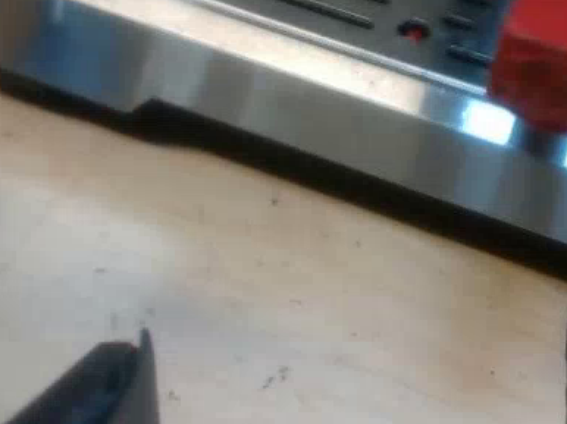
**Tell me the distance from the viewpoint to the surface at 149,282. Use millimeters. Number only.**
288

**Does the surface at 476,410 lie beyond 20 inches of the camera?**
no

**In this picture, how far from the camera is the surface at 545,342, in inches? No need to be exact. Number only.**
11

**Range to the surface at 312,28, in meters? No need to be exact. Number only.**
0.29

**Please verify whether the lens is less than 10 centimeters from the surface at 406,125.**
no

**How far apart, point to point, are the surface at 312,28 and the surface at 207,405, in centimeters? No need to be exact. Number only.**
12

